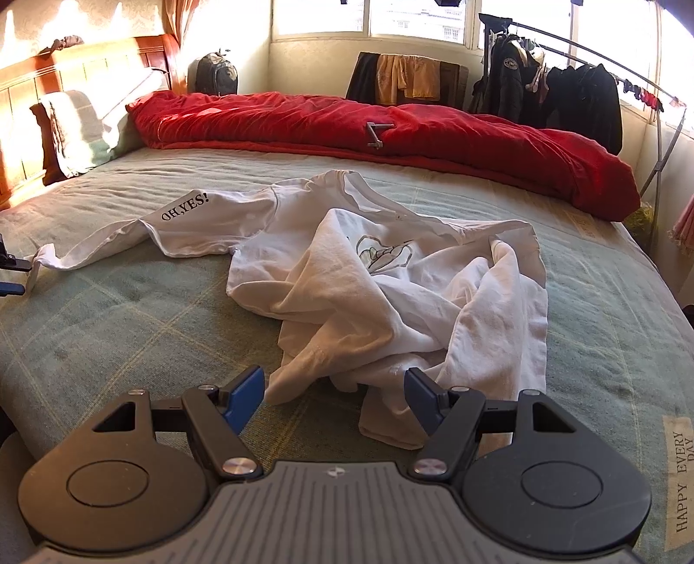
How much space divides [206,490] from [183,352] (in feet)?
0.79

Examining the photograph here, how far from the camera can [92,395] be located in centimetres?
21.5

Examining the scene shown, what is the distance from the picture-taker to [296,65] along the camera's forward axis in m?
2.13

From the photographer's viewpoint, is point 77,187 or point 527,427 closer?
point 527,427

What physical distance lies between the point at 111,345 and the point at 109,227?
0.857 feet

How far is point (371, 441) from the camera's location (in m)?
0.21

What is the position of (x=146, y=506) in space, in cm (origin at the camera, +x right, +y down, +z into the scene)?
(-3.3, 3.7, 4.1)

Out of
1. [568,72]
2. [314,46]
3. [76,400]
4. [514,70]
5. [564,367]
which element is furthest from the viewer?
[314,46]

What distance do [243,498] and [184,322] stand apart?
278mm

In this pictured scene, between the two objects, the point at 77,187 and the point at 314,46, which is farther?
the point at 314,46

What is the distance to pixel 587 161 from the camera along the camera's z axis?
2.014ft

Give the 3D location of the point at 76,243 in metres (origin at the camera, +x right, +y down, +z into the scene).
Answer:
(-0.448, -0.094, 0.418)

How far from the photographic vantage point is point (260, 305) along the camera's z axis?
30.3 cm

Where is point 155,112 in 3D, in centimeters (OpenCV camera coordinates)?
(-72.1, -74.3, 98.3)

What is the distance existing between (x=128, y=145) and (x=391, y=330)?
1368 millimetres

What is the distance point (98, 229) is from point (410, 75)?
5.639 ft

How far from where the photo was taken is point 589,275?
1.321ft

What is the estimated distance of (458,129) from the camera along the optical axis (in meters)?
0.69

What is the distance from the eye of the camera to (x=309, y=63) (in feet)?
6.87

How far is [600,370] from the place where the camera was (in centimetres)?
25.5

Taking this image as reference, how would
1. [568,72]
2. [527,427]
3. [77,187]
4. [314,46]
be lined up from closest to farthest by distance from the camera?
1. [527,427]
2. [77,187]
3. [568,72]
4. [314,46]

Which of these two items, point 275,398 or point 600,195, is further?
point 600,195

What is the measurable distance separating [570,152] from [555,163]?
0.13m
